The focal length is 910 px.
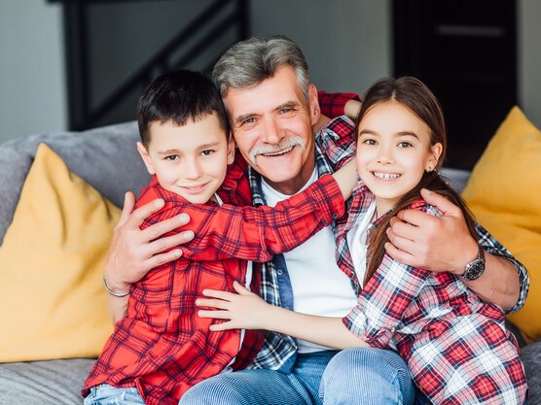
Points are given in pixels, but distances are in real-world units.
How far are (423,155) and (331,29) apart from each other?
14.3 ft

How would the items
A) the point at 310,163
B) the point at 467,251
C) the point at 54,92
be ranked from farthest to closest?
the point at 54,92, the point at 310,163, the point at 467,251

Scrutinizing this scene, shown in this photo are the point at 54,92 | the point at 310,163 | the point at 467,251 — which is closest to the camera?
the point at 467,251

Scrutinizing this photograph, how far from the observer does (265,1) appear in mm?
6047

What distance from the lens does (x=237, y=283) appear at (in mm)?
2035

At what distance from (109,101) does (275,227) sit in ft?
12.8

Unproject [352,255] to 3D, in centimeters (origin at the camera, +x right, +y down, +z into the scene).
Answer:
(18, 12, 202)

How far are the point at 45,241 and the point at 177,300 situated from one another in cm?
54

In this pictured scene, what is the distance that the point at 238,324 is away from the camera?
195cm

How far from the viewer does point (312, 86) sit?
216 centimetres

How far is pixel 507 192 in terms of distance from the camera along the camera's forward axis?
2480 millimetres

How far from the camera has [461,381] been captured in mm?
1843

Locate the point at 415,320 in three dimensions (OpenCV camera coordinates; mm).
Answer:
(303, 247, 1900)

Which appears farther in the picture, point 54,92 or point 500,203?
point 54,92

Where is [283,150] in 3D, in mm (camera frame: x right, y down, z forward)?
(30, -118, 2055)

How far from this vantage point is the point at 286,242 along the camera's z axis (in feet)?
6.34

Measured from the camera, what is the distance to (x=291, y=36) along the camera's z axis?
20.1ft

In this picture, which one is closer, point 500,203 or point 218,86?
point 218,86

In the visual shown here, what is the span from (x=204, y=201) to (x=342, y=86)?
425 centimetres

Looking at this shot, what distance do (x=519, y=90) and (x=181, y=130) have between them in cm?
406

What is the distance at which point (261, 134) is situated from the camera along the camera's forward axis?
2053 millimetres

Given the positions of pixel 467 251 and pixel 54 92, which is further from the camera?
pixel 54 92

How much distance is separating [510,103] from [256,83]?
5.12 metres
